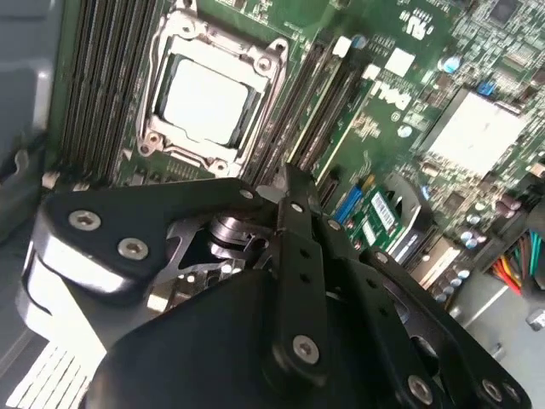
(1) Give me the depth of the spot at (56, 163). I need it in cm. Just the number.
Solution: 22.8
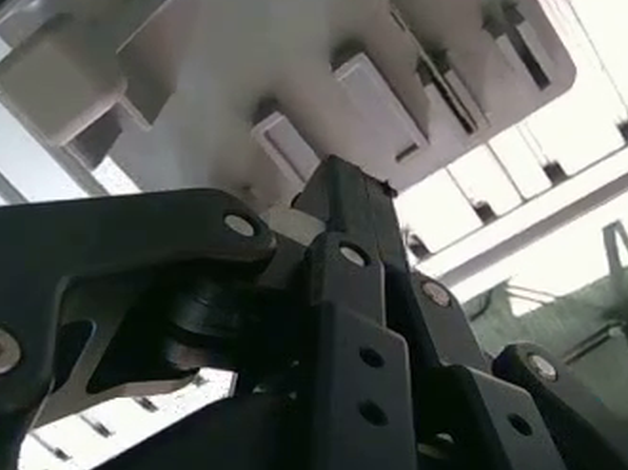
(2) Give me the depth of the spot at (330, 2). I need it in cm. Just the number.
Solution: 33.5
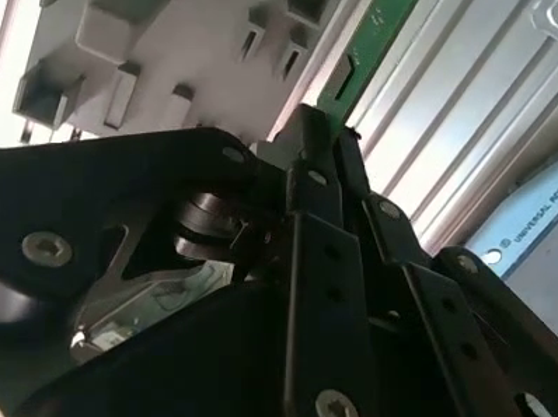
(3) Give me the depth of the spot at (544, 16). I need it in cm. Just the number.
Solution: 29.5
